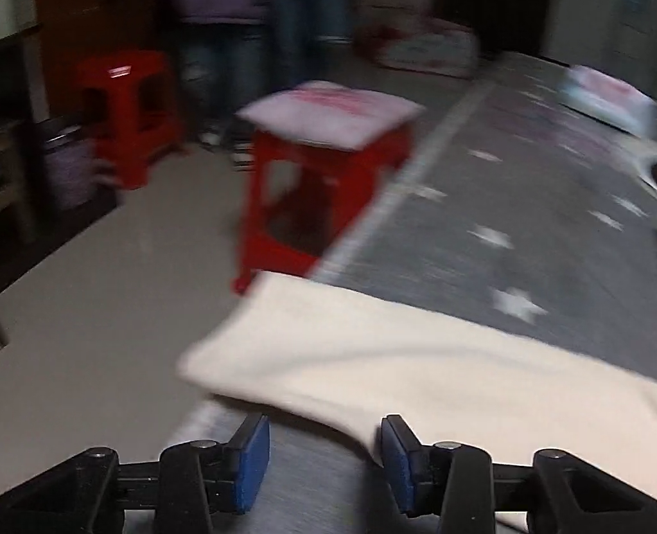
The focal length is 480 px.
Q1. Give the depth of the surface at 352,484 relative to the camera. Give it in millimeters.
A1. 154 millimeters

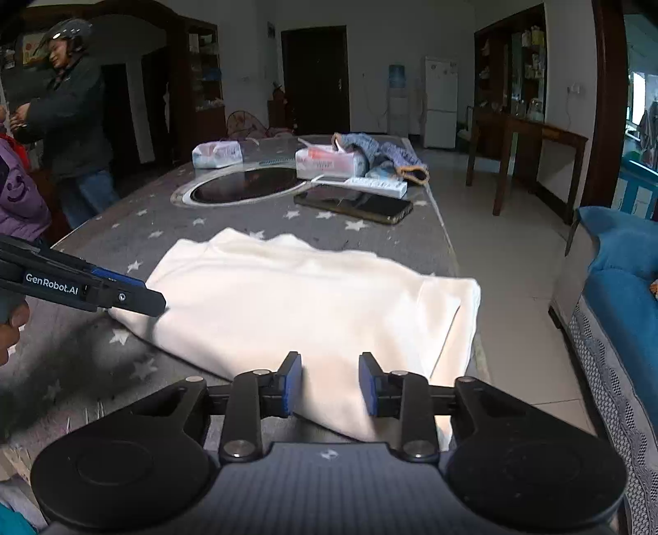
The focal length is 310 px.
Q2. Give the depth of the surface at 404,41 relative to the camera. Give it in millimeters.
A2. 3443 millimeters

